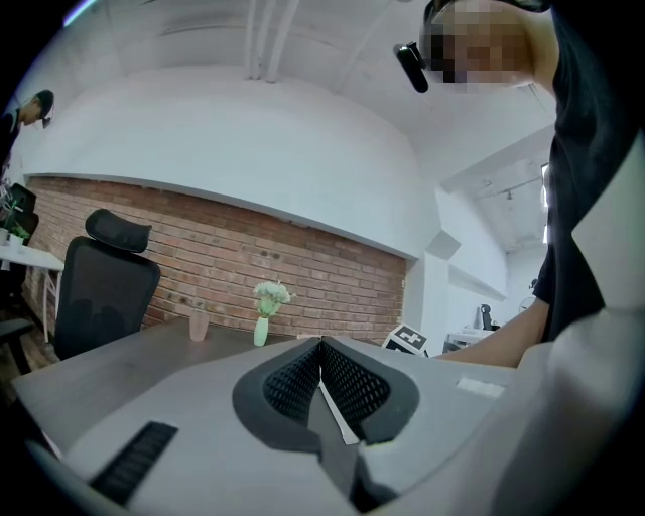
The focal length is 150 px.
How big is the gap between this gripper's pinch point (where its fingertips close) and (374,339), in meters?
1.169

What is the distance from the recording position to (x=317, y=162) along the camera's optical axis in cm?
94.2

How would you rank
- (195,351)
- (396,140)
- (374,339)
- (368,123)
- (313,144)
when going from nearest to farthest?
(195,351) < (313,144) < (374,339) < (368,123) < (396,140)

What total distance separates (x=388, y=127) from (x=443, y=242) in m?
1.503

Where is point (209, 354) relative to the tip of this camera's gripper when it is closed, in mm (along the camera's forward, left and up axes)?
(299, 406, -282)

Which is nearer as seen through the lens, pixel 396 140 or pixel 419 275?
pixel 419 275

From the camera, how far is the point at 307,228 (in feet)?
3.260

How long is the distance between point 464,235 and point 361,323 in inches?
72.98

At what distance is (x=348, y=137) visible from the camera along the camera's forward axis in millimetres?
1105

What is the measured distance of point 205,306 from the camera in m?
0.703

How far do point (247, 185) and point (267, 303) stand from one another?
643 millimetres

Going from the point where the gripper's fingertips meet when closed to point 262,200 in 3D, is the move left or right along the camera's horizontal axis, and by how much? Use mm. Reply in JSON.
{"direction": "left", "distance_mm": 338}

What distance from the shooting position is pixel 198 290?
703 mm

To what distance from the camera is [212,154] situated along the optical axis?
0.696 m

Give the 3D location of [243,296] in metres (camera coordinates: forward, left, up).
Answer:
(0.792, 0.448, -0.215)

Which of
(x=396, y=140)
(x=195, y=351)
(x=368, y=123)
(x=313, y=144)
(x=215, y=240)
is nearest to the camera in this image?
(x=195, y=351)

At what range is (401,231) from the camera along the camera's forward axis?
1.120m

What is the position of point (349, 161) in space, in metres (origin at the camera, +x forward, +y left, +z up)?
(1.047, -0.203, 0.748)

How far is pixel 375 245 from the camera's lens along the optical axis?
1058 millimetres

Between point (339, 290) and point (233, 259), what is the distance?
0.690m

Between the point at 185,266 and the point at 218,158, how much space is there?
66.1cm

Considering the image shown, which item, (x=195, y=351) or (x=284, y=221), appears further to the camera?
(x=284, y=221)

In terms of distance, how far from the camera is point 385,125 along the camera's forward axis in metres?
1.401

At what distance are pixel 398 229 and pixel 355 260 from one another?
0.433 metres

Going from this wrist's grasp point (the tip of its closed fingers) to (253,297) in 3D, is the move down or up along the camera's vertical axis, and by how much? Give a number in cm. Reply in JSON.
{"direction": "down", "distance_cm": 16.9}

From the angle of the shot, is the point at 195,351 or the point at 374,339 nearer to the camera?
the point at 195,351

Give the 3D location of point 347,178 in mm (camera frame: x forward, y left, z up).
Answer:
(1006, -174, 571)
